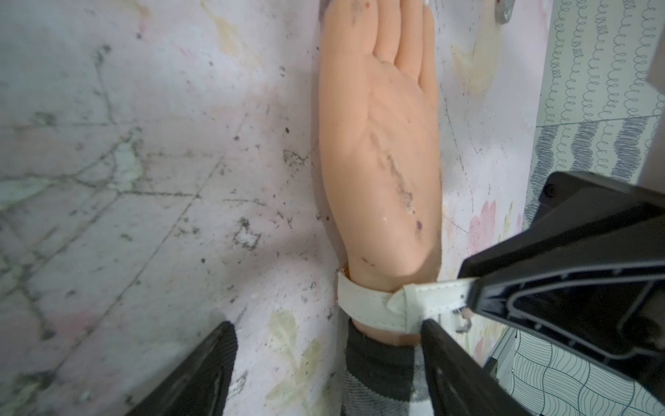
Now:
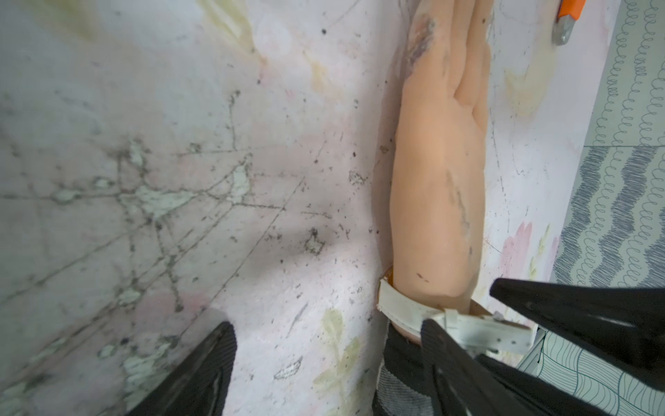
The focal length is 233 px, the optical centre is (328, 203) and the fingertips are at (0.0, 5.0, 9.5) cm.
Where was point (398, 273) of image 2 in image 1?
[350, 261]
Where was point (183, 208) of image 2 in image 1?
[36, 200]
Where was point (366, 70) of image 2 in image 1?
[290, 33]
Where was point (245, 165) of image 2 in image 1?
[132, 142]
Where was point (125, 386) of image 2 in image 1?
out of view
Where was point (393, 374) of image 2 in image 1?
[354, 376]
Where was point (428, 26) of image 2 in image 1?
out of view
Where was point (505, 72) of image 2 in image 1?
[452, 48]
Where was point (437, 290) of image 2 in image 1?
[386, 272]
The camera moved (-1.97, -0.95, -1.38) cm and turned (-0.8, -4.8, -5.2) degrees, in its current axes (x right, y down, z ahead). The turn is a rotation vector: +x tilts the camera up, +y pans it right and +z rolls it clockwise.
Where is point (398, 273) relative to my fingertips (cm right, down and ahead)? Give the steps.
Same point in image 1: (350, 261)
Lens distortion: small
With the camera's turn undone = (350, 261) rotated by (0.8, 4.8, 5.2) degrees = (364, 261)
Parallax in x = 364 − 398 = -34 px
Pixels from centre = 364 − 328 = 36 px
Depth = (focal length × move right − pixels from centre × move ahead) / parallax = (233 × (-1.97) − 36 × (-1.38)) / (-34) = (-459.01 − (-49.68)) / (-34) = -409.33 / (-34) = 12.0 cm
Right of the camera ≈ 3.6 cm
Down from the camera ≈ 3.4 cm
Offset = (right, down, depth) − fingertips = (3.6, 3.4, 12.0) − (0.0, 5.0, 9.5) = (3.6, -1.6, 2.5) cm
Would the fingertips close on that exact spot? no
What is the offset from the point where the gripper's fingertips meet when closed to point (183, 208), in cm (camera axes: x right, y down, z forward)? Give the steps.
Same point in image 1: (36, 200)
Lens distortion: small
With the camera's turn undone = (36, 200) rotated by (0.8, 4.8, 5.2) degrees = (83, 174)
Parallax in x = 83 − 183 = -100 px
Pixels from centre = 83 − 328 = -245 px
Depth = (focal length × move right − pixels from centre × move ahead) / parallax = (233 × (-1.97) − (-245) × (-1.38)) / (-100) = (-459.01 − 338.1) / (-100) = -797.11 / (-100) = 8.0 cm
Right of the camera = (x − centre x) × depth / focal length = (183 − 328) × 8.0 / 233 = -5.0 cm
Down from the camera = (y − centre y) × depth / focal length = (208 − 203) × 8.0 / 233 = 0.2 cm
Offset = (right, down, depth) − fingertips = (-5.0, 0.2, 8.0) − (0.0, 5.0, 9.5) = (-5.0, -4.8, -1.5) cm
Would the fingertips close on that exact spot? no
